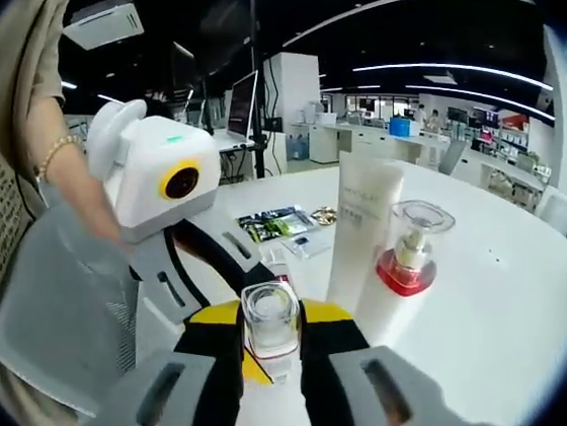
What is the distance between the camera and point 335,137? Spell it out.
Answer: twelve feet
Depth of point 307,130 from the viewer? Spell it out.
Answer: thirteen feet
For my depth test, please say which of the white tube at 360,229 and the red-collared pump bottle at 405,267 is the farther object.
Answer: the white tube
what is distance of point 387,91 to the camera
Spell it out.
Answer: fifteen feet
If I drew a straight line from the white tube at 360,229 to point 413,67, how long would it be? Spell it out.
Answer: nineteen feet
